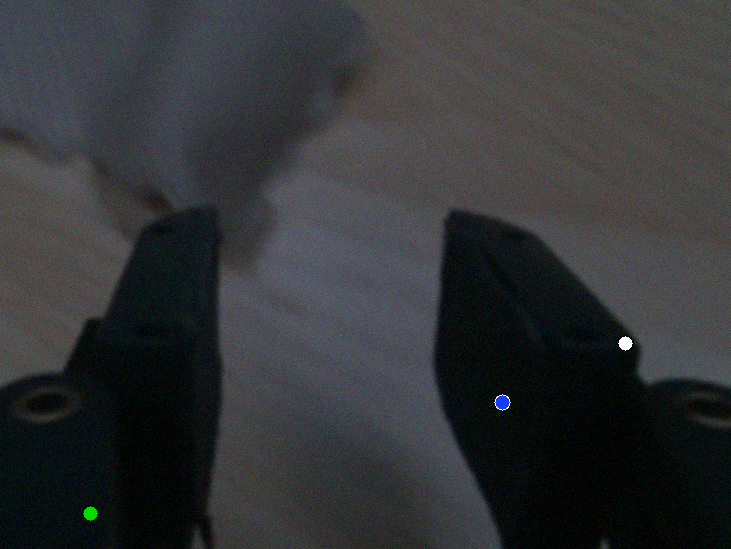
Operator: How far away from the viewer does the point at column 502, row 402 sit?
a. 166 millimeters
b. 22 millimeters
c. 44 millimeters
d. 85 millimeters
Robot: d
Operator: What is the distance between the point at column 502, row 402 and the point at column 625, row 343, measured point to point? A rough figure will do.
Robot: 15 millimeters
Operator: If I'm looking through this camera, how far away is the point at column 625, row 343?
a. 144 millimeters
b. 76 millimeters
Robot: b
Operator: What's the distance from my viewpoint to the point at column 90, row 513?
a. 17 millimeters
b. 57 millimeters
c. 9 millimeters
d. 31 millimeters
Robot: b
